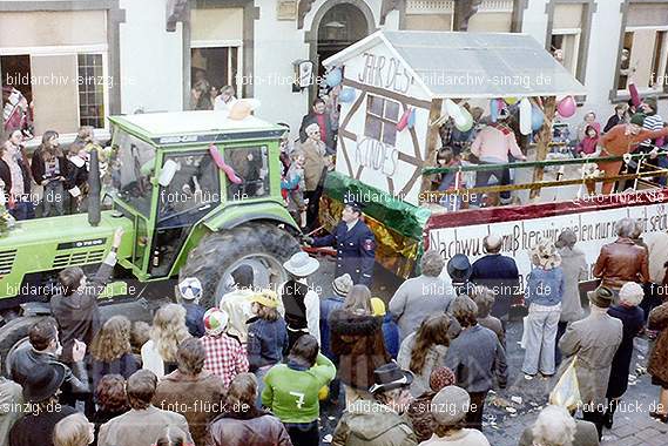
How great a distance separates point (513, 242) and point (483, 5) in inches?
298

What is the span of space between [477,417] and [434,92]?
12.3 ft

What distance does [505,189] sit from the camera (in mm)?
8932

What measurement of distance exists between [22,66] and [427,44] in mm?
5433

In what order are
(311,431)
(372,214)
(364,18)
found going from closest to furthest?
1. (311,431)
2. (372,214)
3. (364,18)

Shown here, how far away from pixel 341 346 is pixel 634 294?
2.25m

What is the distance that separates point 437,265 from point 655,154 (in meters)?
4.97

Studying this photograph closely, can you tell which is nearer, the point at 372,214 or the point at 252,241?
the point at 252,241

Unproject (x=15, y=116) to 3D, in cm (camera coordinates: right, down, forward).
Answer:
(-414, -138, 1121)

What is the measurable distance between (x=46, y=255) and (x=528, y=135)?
6090mm

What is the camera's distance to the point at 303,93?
1373 centimetres

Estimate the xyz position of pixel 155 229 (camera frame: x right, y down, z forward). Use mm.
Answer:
(-1527, 55, 7393)

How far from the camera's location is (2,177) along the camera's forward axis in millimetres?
9363

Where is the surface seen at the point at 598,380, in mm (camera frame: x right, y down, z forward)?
(1982, 1185, 6498)

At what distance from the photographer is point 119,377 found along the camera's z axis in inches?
188

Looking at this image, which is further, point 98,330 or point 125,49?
point 125,49

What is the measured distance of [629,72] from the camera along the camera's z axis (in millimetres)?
17793

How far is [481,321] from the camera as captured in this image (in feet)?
20.4

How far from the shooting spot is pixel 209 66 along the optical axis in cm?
1304

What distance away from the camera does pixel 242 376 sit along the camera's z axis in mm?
4455

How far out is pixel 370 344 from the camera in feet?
20.1

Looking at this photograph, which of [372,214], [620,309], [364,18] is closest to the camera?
[620,309]
